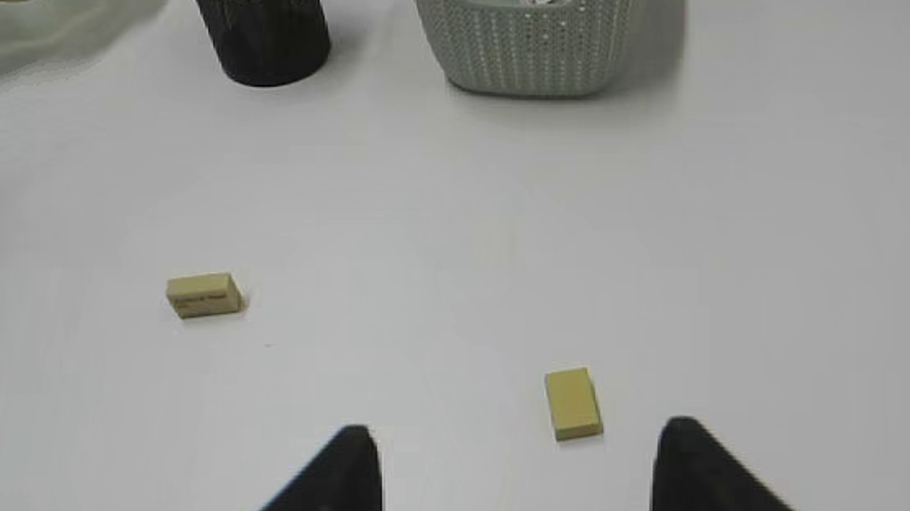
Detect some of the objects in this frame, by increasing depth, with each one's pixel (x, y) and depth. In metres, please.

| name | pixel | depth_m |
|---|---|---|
| small yellow block | [571, 393] | 0.375 |
| small yellow block | [210, 293] | 0.415 |

